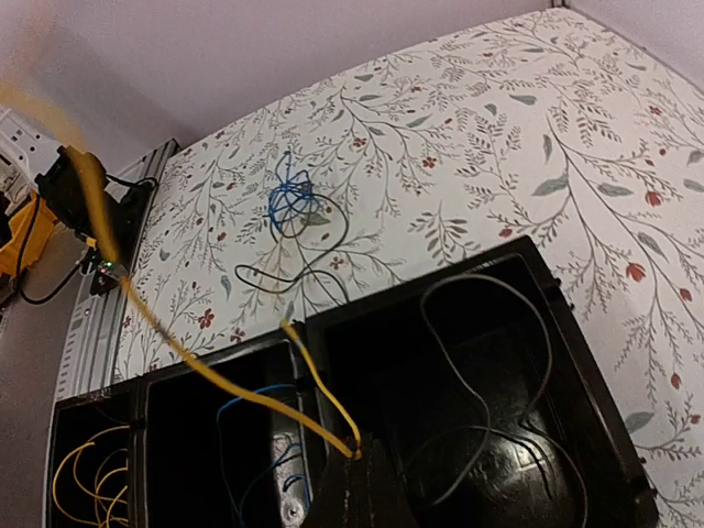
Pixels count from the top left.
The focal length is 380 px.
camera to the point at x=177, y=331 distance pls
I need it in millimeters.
329 mm from the camera.
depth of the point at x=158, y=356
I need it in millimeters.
Estimated at 320 mm.
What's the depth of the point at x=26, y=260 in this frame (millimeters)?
That's 586 mm.
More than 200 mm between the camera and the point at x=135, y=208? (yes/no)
yes
